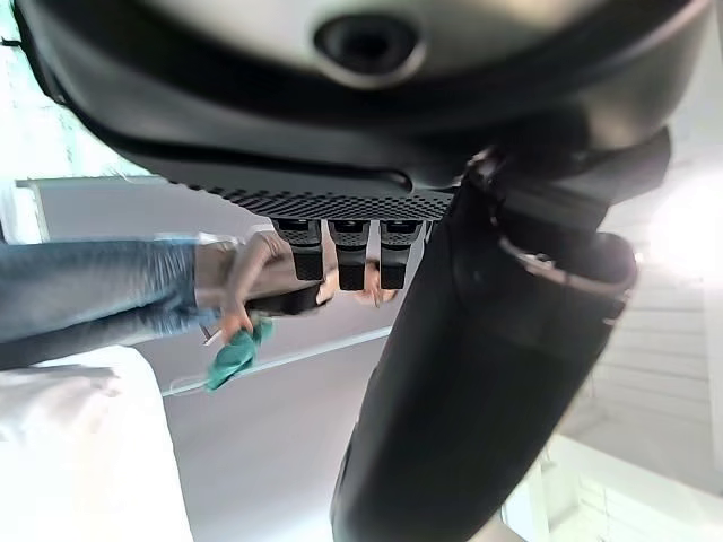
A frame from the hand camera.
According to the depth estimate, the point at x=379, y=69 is 5.4 centimetres from the camera.
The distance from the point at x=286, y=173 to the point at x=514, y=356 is 5.5 centimetres.
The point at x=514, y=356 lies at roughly 6.0 centimetres from the camera.
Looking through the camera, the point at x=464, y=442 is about 6.9 centimetres away.
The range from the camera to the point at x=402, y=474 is 7.1 centimetres.
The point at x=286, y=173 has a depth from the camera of 6.8 centimetres.
